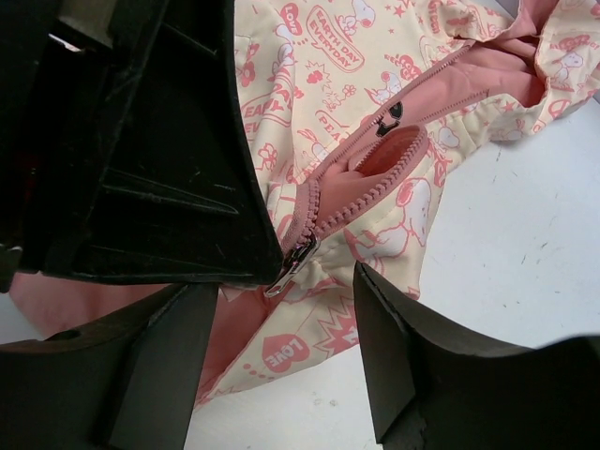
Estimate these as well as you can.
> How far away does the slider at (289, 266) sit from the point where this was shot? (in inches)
5.9in
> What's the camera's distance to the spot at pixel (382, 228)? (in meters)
0.155m
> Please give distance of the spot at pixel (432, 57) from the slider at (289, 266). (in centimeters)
38.9cm
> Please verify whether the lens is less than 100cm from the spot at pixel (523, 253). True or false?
true
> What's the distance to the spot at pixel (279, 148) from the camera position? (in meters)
0.186m
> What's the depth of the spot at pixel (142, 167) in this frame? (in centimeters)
9.3cm
